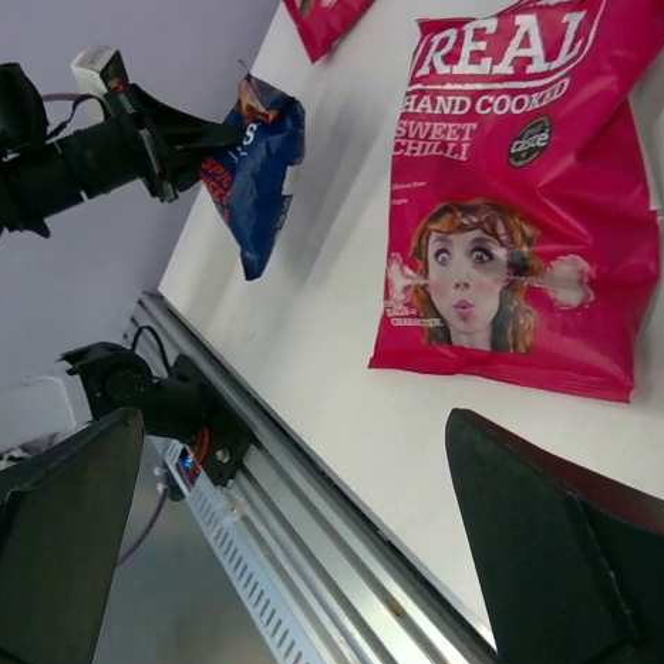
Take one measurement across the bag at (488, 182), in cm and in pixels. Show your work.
Actual span ≈ 16.2 cm
Endpoints: (392, 172), (654, 200)
Span in pixels = √((654 - 392)² + (200 - 172)²) = 263 px
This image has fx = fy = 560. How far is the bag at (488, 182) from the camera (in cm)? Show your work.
Distance from the camera = focal length · actual span / span in pixels = 560 · 16.2 / 263 = 34.5 cm
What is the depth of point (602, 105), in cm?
29.1
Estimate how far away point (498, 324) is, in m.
0.321
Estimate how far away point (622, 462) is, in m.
0.285
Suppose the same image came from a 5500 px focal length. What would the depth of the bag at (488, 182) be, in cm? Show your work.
Distance from the camera = focal length · actual span / span in pixels = 5500 · 16.2 / 263 = 338.8 cm
